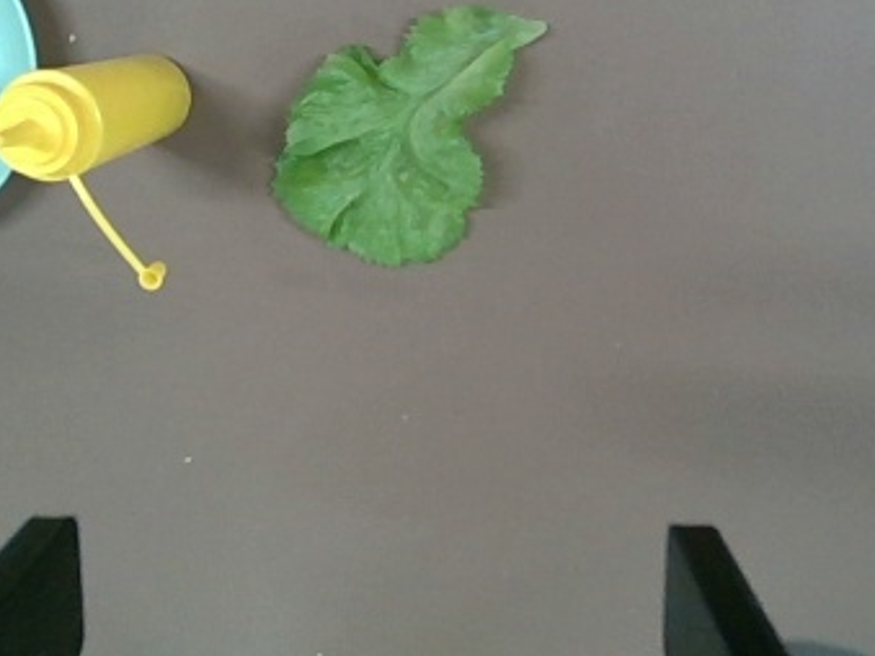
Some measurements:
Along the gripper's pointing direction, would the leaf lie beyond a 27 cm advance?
yes
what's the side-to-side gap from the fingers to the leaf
left by 2.2 cm
